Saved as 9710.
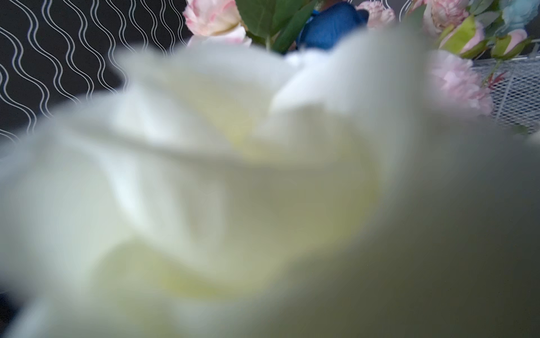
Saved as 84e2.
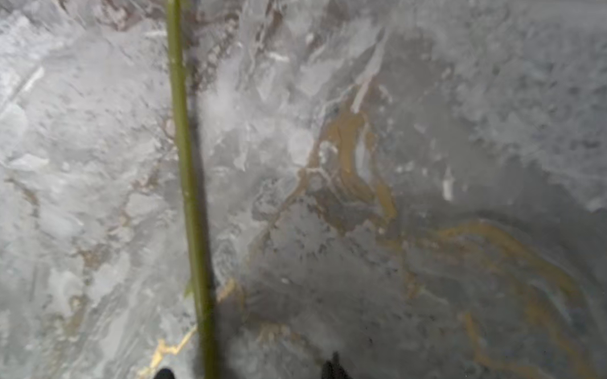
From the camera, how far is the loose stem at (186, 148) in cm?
10.7
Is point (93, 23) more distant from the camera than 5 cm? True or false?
true
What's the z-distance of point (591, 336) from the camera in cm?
9.8
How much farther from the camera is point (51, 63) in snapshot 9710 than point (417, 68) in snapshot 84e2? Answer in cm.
30.4
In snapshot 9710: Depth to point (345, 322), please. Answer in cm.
6.4
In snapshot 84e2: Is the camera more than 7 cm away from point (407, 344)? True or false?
true
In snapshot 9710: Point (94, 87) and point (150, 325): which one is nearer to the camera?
point (150, 325)
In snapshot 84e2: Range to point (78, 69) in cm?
11.3
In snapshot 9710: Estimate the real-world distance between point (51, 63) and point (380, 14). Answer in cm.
64.1
